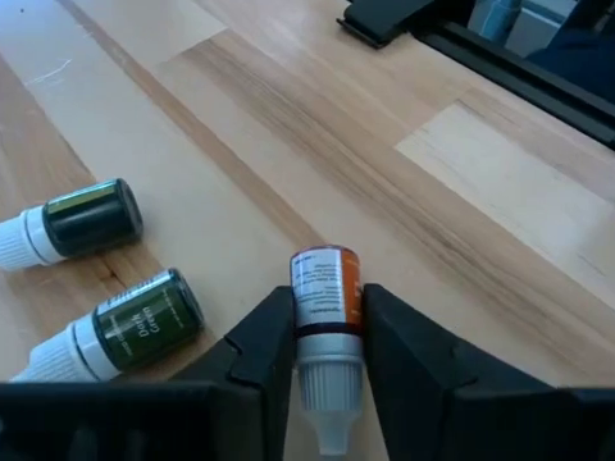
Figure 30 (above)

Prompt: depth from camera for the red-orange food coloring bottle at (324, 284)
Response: 10.0 centimeters from the camera.

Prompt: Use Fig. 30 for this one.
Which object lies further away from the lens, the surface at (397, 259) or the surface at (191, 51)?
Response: My answer is the surface at (191, 51).

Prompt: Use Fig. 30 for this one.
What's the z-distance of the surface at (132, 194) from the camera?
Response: Somewhere near 12.8 centimeters.

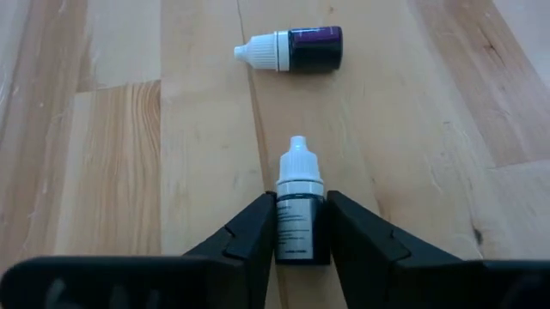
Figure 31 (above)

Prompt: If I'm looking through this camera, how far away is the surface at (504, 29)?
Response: Close to 13.4 centimeters.

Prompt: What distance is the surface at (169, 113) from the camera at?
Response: Looks like 12.8 centimeters.

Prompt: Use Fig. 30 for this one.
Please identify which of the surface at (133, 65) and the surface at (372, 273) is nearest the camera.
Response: I'd say the surface at (372, 273).

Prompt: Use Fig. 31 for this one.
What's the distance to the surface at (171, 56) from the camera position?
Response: Somewhere near 14.0 centimeters.

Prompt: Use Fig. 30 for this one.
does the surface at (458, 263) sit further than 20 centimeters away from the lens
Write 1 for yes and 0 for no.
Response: 0

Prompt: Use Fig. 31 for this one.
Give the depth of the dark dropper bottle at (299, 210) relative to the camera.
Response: Somewhere near 9.2 centimeters.

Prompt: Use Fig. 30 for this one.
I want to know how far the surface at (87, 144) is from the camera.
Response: About 15.3 centimeters from the camera.

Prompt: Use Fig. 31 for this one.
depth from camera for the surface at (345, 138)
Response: Roughly 11.8 centimeters from the viewpoint.

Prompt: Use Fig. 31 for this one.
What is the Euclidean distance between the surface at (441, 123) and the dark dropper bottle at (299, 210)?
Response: I get 7.5 centimeters.

